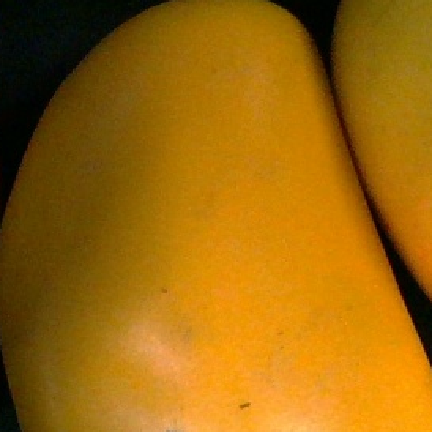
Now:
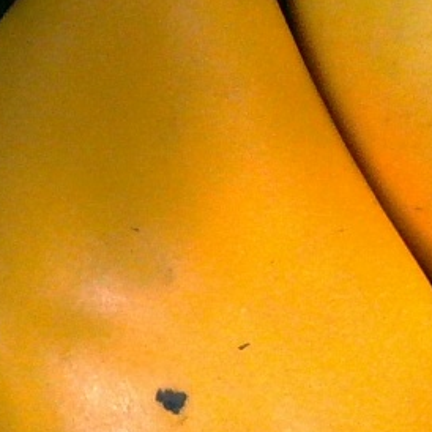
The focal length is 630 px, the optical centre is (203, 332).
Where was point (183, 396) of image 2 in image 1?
moved
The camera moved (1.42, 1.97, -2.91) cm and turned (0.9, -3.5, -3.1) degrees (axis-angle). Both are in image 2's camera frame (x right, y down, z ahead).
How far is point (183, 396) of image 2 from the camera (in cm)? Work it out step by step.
Match in image 1: it moved, so can't triangulate
Estimated depth: about 6.4 cm
